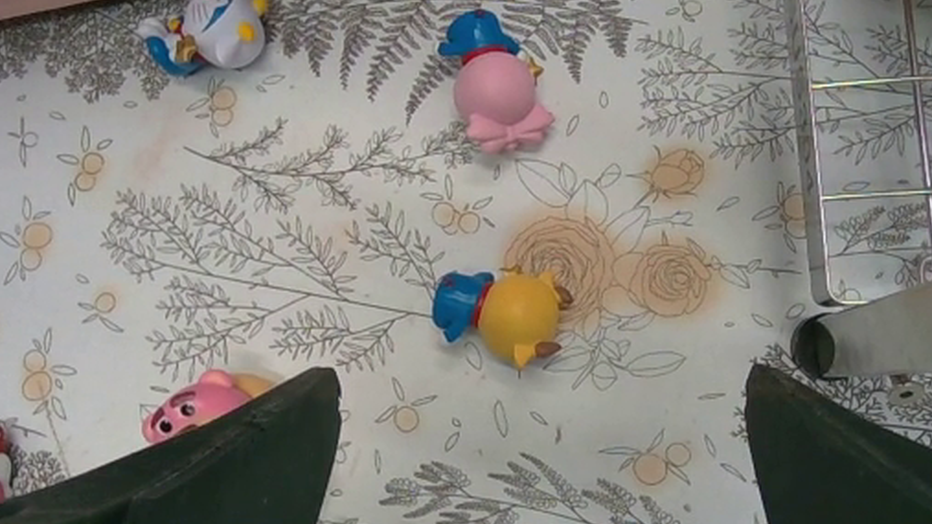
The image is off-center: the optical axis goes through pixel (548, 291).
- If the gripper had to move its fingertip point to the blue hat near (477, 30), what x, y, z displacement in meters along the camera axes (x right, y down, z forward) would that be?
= [-0.024, -0.113, 0.109]
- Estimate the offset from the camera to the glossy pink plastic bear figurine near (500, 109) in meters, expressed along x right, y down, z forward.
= [-0.017, -0.063, 0.252]
